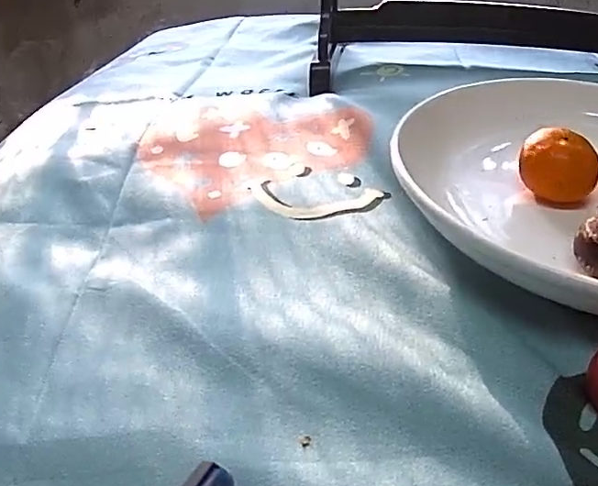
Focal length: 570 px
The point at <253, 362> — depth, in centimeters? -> Approximately 21.5 centimeters.
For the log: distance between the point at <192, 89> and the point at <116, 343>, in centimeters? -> Approximately 29.9 centimeters.
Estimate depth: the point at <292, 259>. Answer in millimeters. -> Approximately 268 millimeters.
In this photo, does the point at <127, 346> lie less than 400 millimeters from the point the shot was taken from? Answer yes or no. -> Yes.
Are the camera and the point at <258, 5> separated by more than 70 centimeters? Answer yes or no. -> Yes.
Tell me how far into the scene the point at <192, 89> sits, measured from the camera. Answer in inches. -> Approximately 18.7 inches.
